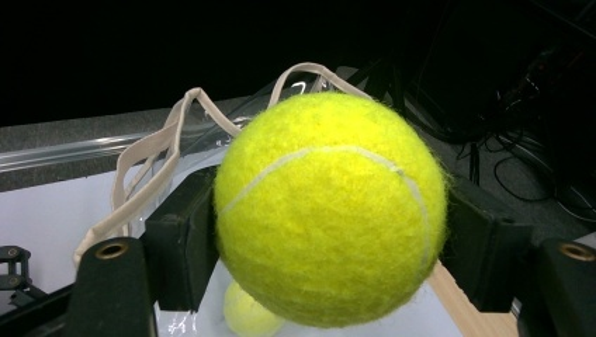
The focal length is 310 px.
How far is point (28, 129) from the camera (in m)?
1.261
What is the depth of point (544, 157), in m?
1.541
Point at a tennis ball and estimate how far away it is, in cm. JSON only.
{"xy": [332, 186], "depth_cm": 5.2}
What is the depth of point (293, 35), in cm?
124.3
